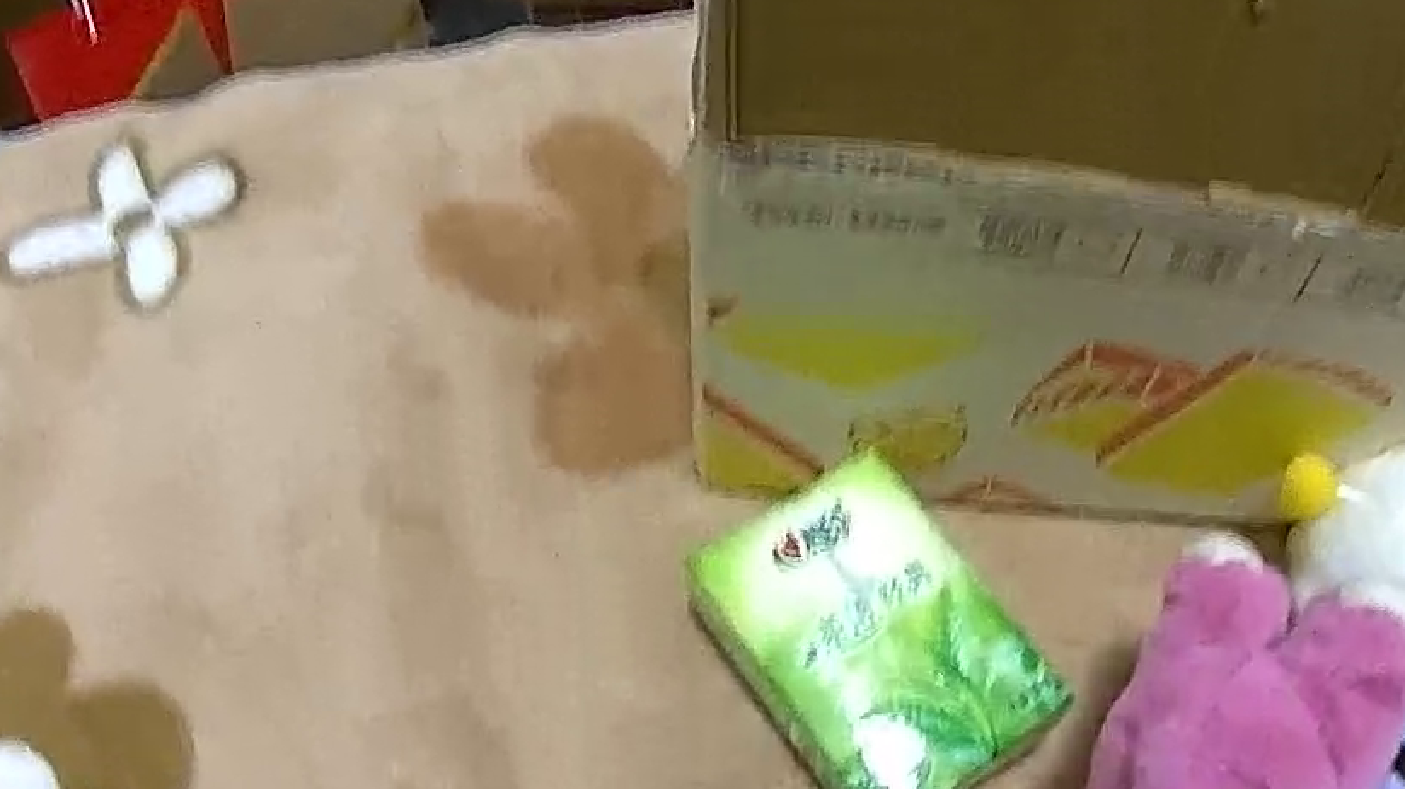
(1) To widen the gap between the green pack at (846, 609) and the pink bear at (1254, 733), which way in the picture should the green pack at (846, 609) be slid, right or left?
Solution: Left.
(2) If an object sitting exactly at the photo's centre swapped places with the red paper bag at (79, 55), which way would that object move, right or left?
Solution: Left.
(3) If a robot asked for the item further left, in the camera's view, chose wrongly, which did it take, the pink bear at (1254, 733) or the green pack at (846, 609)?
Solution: The pink bear.
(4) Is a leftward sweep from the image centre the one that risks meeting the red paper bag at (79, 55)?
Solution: Yes.
